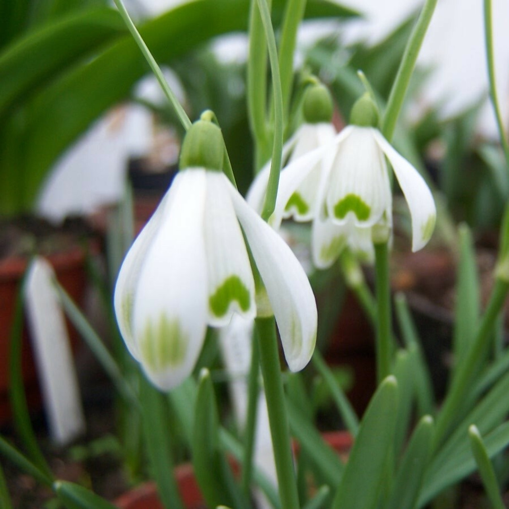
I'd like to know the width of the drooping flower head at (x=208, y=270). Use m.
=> 0.023 m.
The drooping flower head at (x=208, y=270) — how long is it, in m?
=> 0.033 m.
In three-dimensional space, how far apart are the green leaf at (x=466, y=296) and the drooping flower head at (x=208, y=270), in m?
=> 0.088 m.
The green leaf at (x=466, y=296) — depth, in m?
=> 0.182 m.
